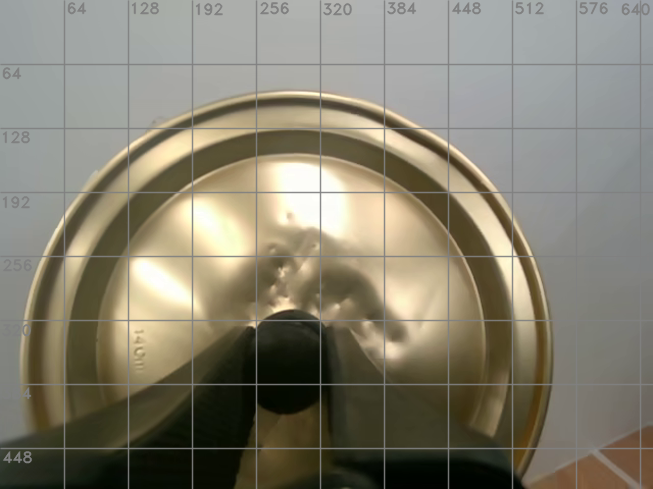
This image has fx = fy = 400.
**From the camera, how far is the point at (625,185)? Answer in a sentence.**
I'd say 0.475 m.

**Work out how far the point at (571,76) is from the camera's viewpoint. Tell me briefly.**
0.407 m, roughly.

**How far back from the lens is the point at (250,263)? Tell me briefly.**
Looks like 0.155 m.

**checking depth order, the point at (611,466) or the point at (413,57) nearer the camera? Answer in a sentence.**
The nearer one is the point at (413,57).

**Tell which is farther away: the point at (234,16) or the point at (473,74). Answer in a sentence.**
I think the point at (473,74).

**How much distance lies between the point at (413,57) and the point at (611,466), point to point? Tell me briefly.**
Close to 0.658 m.

